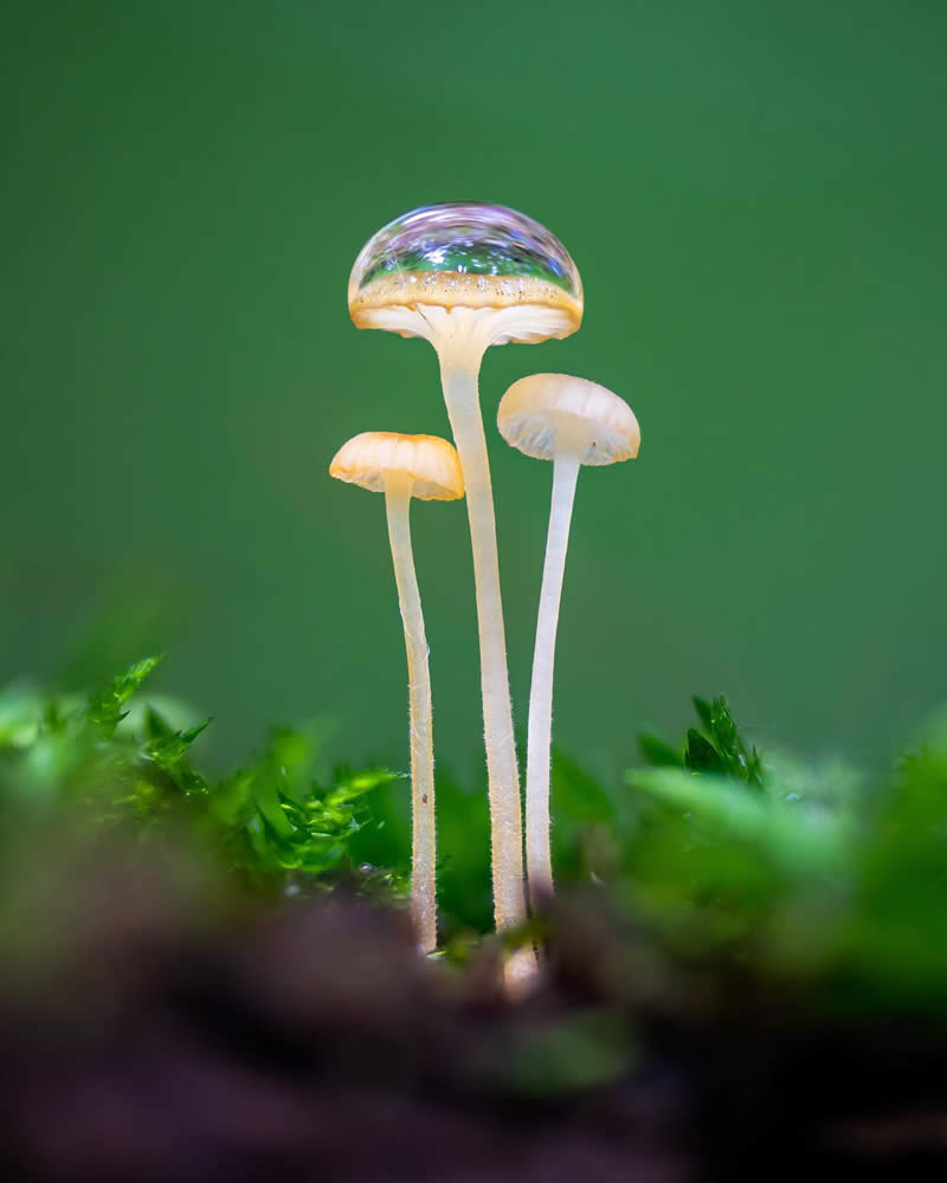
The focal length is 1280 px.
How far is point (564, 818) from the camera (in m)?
0.038
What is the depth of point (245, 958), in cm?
1.9
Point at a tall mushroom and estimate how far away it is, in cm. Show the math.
Location: (461, 321)
Endpoints: (461, 208), (514, 924)
Size in pixels = √((514 - 461)² + (924 - 208)²) = 718 px
Real size ≈ 1.8 cm
Depth = focal length · real size / size in pixels = 1280 · 1.8 / 718 = 3.2 cm
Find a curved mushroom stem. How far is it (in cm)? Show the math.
Location: (489, 637)
Endpoints: (456, 310), (522, 977)
Size in pixels = √((522 - 456)² + (977 - 310)²) = 670 px
Real size ≈ 1.7 cm
Depth = focal length · real size / size in pixels = 1280 · 1.7 / 670 = 3.2 cm
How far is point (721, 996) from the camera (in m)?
0.020
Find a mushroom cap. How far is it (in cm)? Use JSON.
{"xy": [466, 267], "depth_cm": 3.0}
